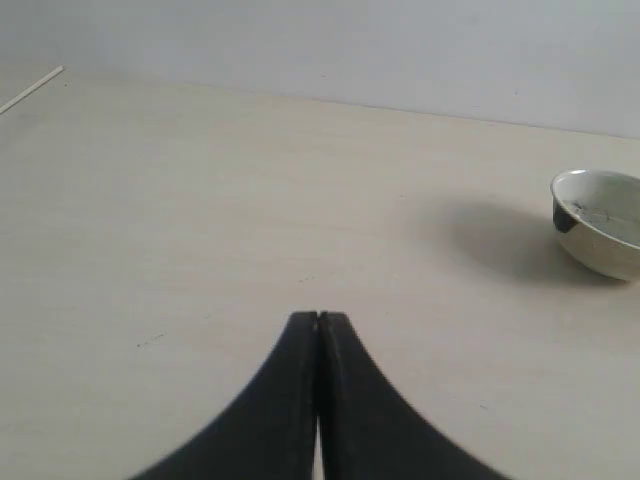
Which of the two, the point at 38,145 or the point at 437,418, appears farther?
the point at 38,145

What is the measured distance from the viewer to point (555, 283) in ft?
1.333

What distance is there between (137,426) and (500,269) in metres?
0.297

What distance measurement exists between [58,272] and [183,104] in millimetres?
309

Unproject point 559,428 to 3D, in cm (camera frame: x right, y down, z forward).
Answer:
(14.5, 12.6, 29.9)

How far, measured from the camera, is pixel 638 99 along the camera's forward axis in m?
0.633

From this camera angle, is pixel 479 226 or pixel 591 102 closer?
pixel 479 226

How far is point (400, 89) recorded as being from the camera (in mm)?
649

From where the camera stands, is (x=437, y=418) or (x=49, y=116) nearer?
(x=437, y=418)

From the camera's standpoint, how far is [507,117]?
663 mm

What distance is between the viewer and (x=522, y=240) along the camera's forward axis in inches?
17.76

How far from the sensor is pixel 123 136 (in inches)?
20.89

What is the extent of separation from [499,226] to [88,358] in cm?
35.9

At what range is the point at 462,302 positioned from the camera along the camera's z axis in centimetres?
37.7

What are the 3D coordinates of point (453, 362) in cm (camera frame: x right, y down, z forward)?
(9.0, 9.6, 33.0)

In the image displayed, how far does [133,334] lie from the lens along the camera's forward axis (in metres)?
0.322

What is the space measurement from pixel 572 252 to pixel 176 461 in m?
0.416

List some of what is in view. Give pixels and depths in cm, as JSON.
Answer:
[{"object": "white ceramic bowl", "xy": [600, 241], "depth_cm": 37.9}]
